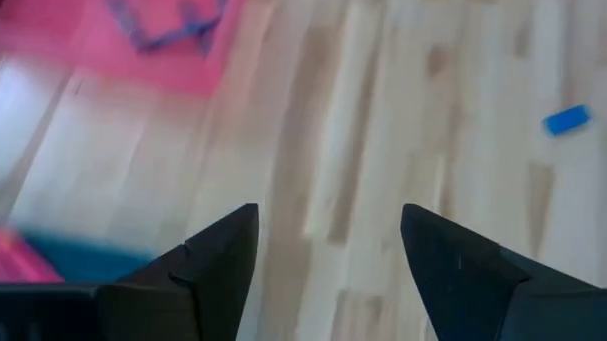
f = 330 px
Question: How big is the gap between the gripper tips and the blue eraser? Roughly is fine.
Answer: 39 cm.

